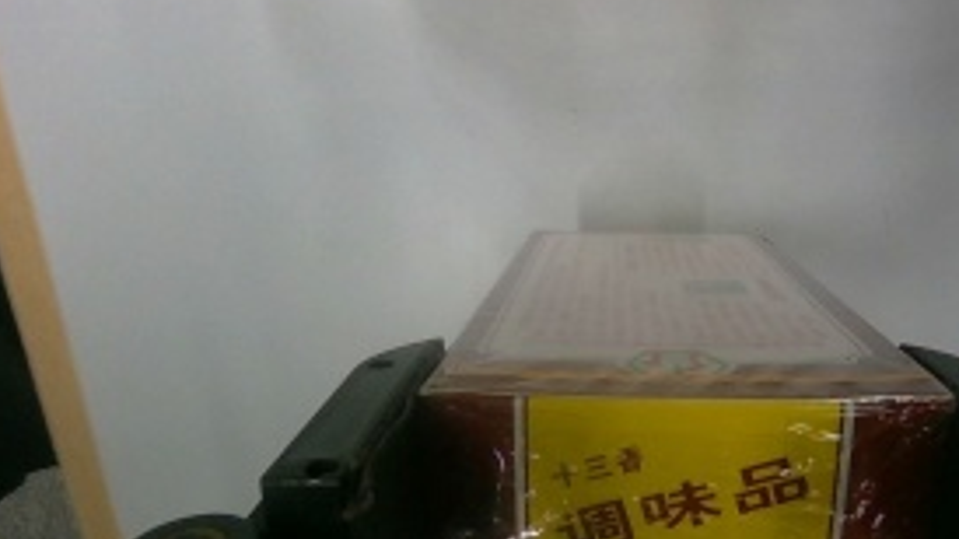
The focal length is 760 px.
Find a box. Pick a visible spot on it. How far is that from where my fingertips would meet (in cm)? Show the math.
Where the fingertips would meet: pixel (650, 407), depth ~ 11.2 cm
Box: pixel (687, 425), depth ~ 7.9 cm
Forward = object depth - fingertip depth = 7.9 - 11.2 = -3.3 cm
Right of the fingertips ~ 0.1 cm
Down from the fingertips ~ 0.0 cm
Total distance = sqrt(forward**2 + right**2 + down**2) = sqrt((-3.3)**2 + 0.1**2 + 0.0**2) = 3.3 cm
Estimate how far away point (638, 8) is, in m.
0.207
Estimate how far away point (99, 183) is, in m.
0.232
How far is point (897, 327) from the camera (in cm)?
22.8
